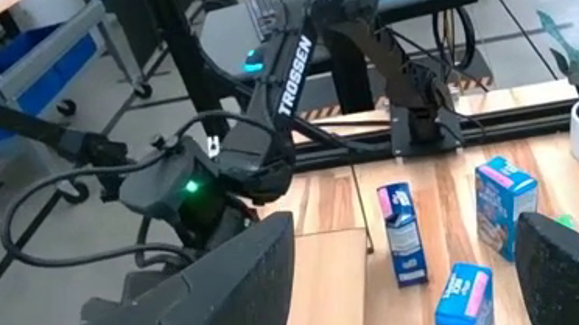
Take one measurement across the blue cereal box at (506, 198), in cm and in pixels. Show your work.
Real size ≈ 13.7 cm
Edge pixels: (506, 160), (506, 258)
Apparent size = 258 - 160 = 98 px
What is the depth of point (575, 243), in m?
0.088
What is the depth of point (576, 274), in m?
0.080
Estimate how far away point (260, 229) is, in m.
0.096
